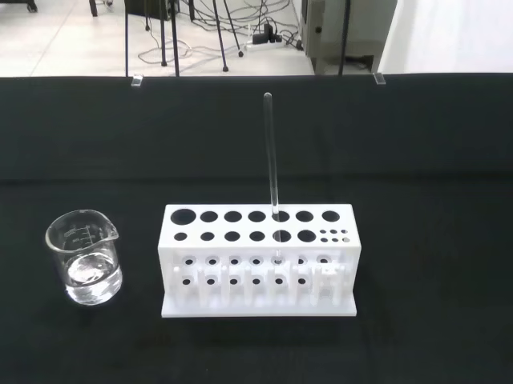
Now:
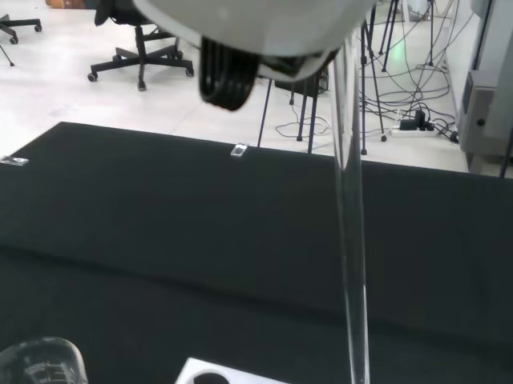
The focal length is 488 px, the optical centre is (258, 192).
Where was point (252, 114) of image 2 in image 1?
[108, 44]
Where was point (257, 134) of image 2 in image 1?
[123, 64]
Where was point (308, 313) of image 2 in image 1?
[222, 181]
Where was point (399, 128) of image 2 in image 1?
[252, 43]
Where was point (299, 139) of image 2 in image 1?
[164, 64]
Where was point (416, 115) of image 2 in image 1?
[265, 29]
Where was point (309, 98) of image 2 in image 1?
[166, 23]
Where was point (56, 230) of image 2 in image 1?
[16, 163]
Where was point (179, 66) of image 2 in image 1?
[18, 2]
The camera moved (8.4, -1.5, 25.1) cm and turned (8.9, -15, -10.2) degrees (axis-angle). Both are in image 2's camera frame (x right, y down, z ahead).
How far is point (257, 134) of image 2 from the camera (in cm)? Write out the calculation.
Match in image 1: (123, 64)
Lens distortion: small
Without the rotation = (123, 64) rotated by (-8.9, 15, 10.2) degrees = (272, 136)
Parallax in x = 272 − 257 = 15 px
Pixels from centre = 272 − 258 = 14 px
Depth = (focal length × move right − pixels from centre × move ahead) / parallax = (488 × 8.4 − 14 × 25.1) / 15 = (4099.2 − 351.4) / 15 = 3747.8 / 15 = 249.9 cm
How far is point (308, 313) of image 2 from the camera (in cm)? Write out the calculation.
Match in image 1: (222, 181)
Lens distortion: small
Without the rotation = (222, 181) rotated by (-8.9, 15, 10.2) degrees = (346, 263)
Parallax in y = 263 − 313 = -50 px
Pixels from centre = 263 − 192 = 71 px
Depth = (focal length × move down − pixels from centre × move ahead) / parallax = (488 × (-1.5) − 71 × 25.1) / (-50) = (-732 − 1782.1) / (-50) = -2514.1 / (-50) = 50.3 cm
